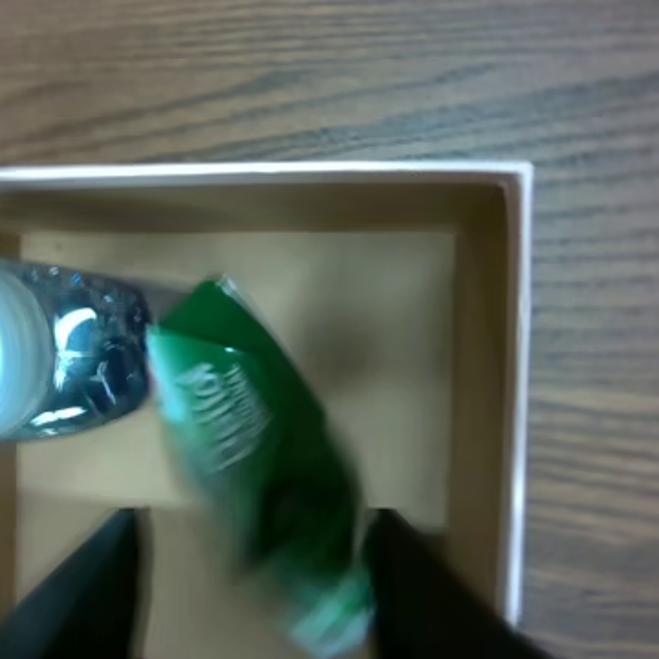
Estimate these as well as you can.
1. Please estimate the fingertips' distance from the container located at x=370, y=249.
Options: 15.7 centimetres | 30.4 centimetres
15.7 centimetres
